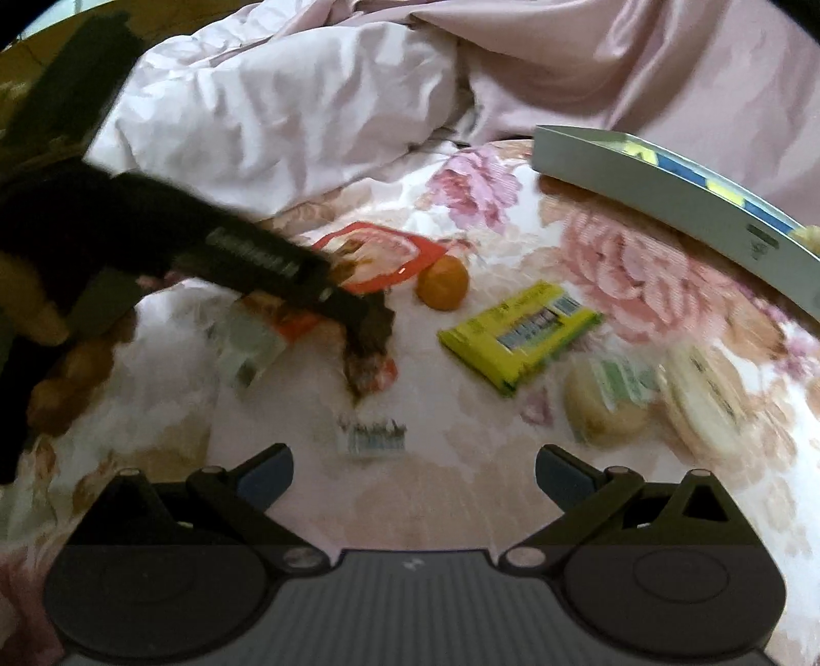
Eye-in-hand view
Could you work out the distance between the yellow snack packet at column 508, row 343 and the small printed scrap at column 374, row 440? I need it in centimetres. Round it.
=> approximately 9 cm
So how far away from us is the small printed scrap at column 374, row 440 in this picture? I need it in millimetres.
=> approximately 177 mm
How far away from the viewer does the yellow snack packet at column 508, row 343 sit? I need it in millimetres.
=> approximately 208 mm
